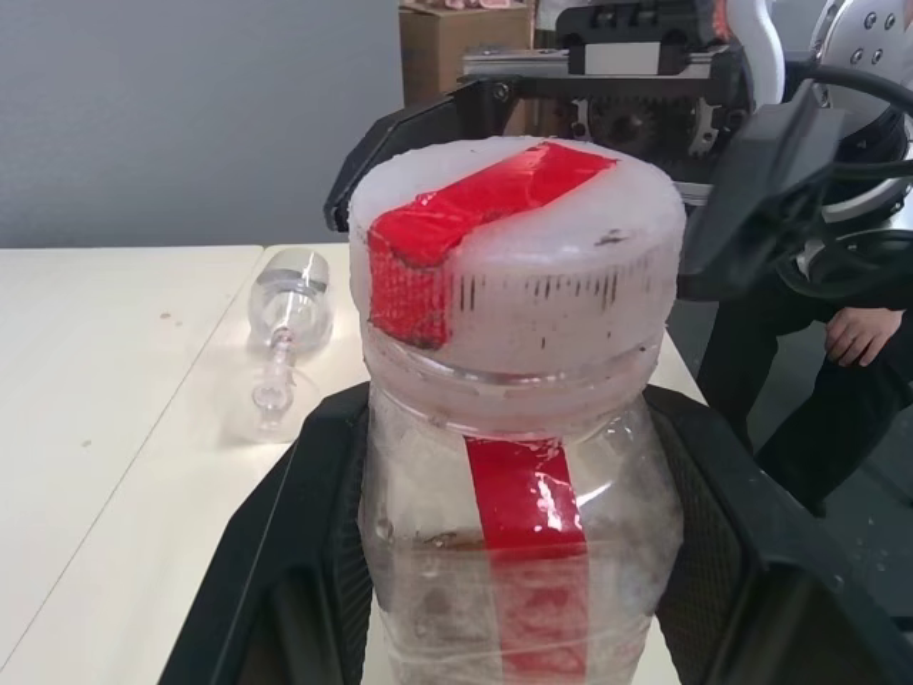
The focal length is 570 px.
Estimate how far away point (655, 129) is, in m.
0.145
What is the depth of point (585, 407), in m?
0.066
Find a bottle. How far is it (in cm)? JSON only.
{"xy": [515, 260], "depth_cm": 5.6}
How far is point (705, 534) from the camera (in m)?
0.066
